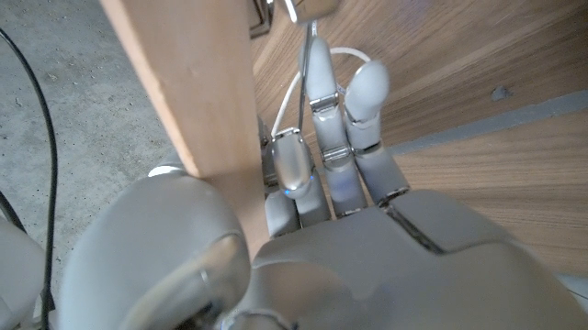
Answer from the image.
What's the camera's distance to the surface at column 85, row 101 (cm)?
Roughly 54 centimetres.
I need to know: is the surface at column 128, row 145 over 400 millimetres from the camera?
yep
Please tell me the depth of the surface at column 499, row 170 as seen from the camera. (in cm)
Approximately 27 centimetres.
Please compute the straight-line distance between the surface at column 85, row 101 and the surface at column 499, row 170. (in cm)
Just about 87 centimetres.
